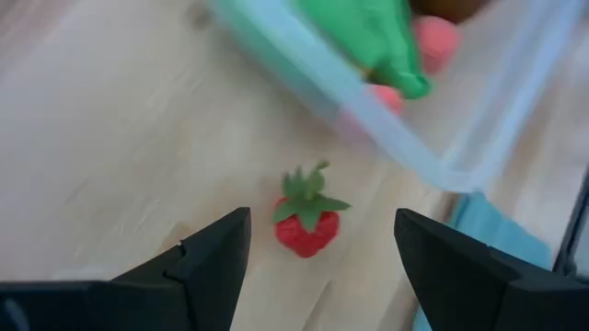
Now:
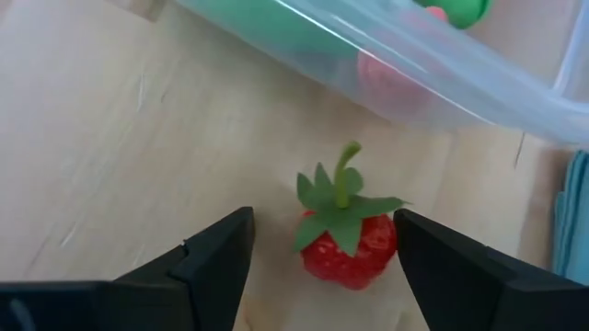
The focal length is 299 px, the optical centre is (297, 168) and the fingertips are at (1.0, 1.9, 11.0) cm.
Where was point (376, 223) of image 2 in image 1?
[329, 215]
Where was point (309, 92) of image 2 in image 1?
[299, 112]
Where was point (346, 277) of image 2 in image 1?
[301, 247]
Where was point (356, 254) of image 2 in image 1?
[313, 232]
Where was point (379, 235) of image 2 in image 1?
[330, 223]
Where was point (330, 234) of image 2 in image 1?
[298, 217]
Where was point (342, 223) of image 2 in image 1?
[307, 211]
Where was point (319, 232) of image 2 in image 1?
[290, 213]
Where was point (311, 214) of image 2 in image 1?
[285, 200]
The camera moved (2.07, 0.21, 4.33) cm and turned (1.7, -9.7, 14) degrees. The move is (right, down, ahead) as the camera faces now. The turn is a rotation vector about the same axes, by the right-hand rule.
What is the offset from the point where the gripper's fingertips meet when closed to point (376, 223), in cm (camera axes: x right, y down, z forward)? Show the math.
Match in image 1: (329, 215)
Lens distortion: small
With the camera's turn undone = (329, 215) rotated by (-1.7, 9.7, -14) degrees = (394, 210)
Shift in x = 394 − 376 = 18 px
Pixels from centre = 394 − 297 = 97 px
Depth = (focal length × move right − pixels from centre × move ahead) ÷ shift = (299 × 2.07 − 97 × 4.33) ÷ 18 = (618.93 − 420.01) ÷ 18 = 198.92 ÷ 18 = 11.1 cm
Right of the camera = (x − centre x) × depth ÷ focal length = (376 − 297) × 11.1 ÷ 299 = 2.9 cm
Down from the camera = (y − centre y) × depth ÷ focal length = (223 − 168) × 11.1 ÷ 299 = 2.0 cm
Offset = (right, down, depth) − fingertips = (2.9, 2.0, 11.1) − (1.0, 1.9, 11.0) = (1.9, 0.1, 0.1) cm
Would closing now pinch that exact spot? yes
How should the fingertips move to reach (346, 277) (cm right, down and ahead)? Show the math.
Match in image 1: (301, 247)
Lens distortion: small
With the camera's turn undone = (301, 247) rotated by (-1.7, 9.7, -14) degrees = (373, 249)
Shift in y = 249 − 277 = -28 px
Pixels from centre = 249 − 168 = 81 px
Depth = (focal length × move down − pixels from centre × move ahead) ÷ shift = (299 × 0.21 − 81 × 4.33) ÷ (-28) = (62.79 − 350.73) ÷ (-28) = -287.94 ÷ (-28) = 10.3 cm
Right of the camera = (x − centre x) × depth ÷ focal length = (346 − 297) × 10.3 ÷ 299 = 1.7 cm
Down from the camera = (y − centre y) × depth ÷ focal length = (277 − 168) × 10.3 ÷ 299 = 3.8 cm
Offset = (right, down, depth) − fingertips = (1.7, 3.8, 10.3) − (1.0, 1.9, 11.0) = (0.7, 1.9, -0.7) cm
Would closing now pinch that exact spot? maybe
